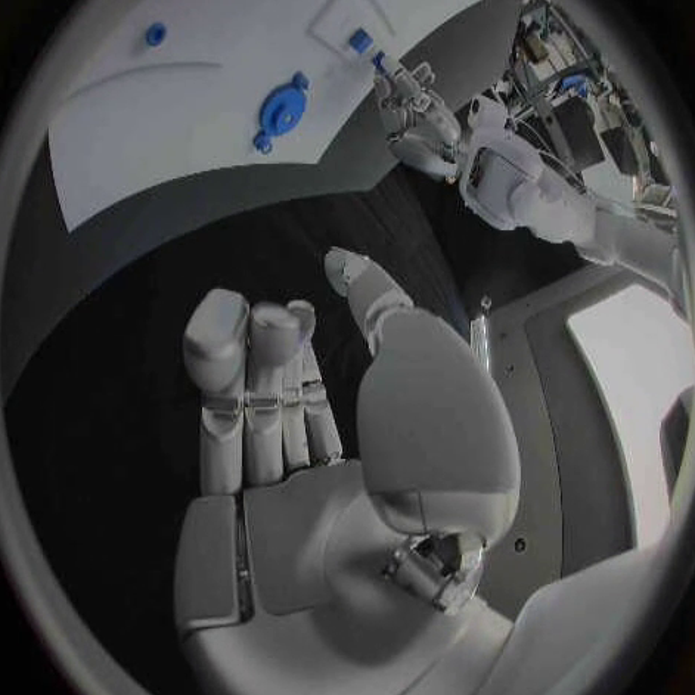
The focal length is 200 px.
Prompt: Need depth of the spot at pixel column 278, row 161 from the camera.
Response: About 24.6 cm.

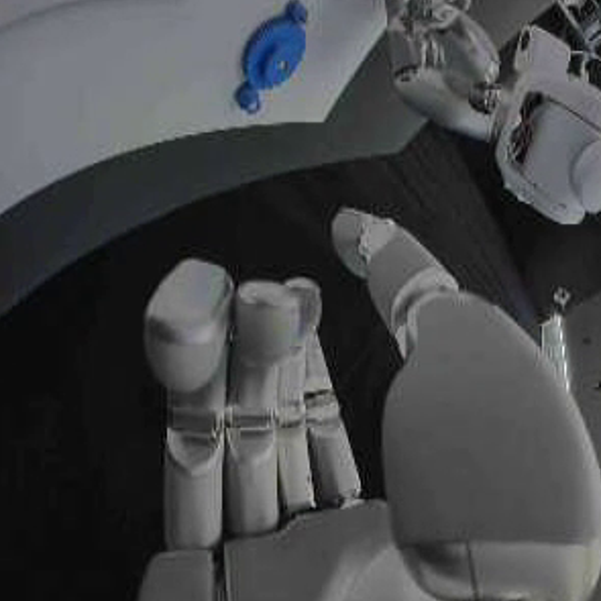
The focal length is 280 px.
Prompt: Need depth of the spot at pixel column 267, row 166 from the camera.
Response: About 39.2 cm.

